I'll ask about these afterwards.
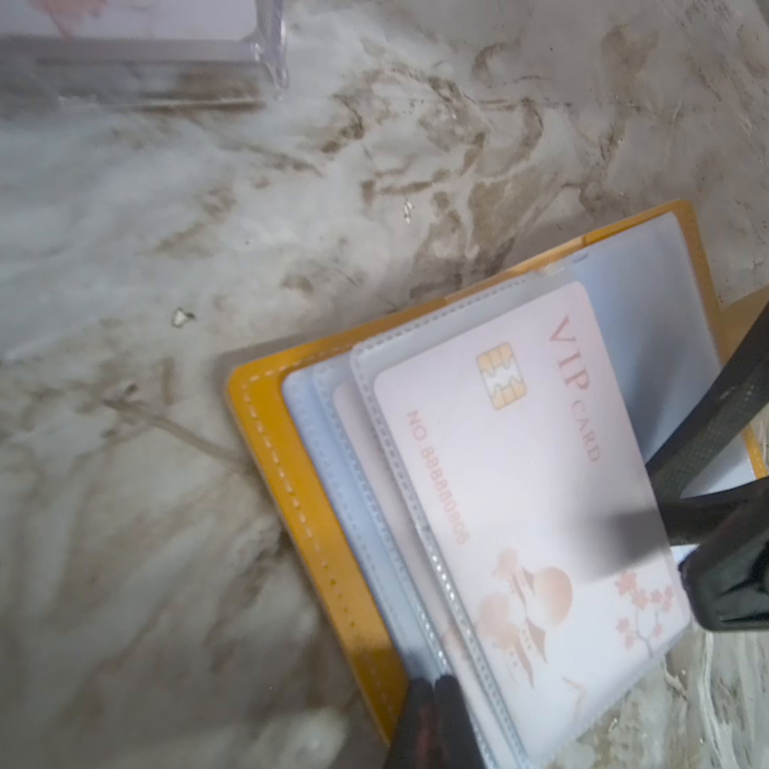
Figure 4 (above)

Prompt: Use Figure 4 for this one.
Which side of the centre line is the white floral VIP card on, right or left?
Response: Right

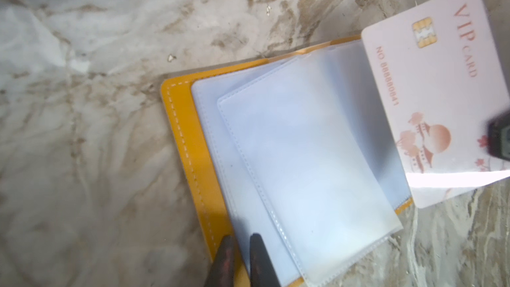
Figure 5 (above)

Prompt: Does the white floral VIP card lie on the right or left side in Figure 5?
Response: Right

